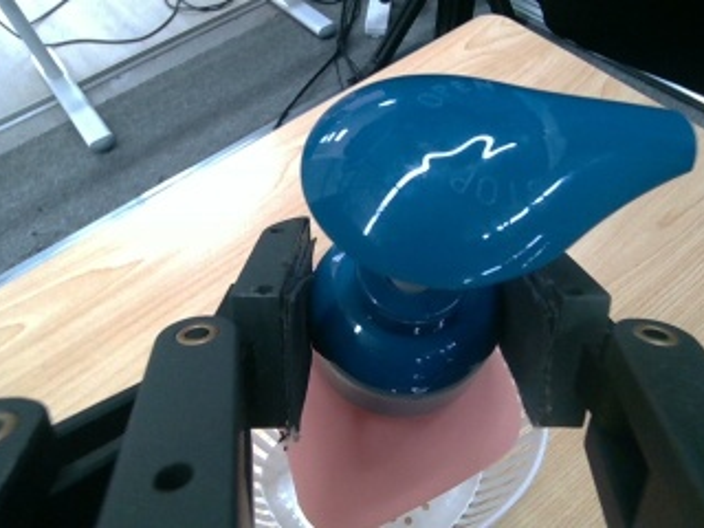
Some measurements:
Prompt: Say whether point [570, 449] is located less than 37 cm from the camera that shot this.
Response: Yes

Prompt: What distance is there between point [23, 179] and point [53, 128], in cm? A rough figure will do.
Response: Around 19 cm

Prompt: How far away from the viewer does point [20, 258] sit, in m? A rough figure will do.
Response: Around 1.17 m

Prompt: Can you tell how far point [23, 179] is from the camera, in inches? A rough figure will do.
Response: Around 51 in

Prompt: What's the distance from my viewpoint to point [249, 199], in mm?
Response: Around 375 mm

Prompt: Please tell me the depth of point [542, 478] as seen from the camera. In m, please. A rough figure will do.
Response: Around 0.26 m

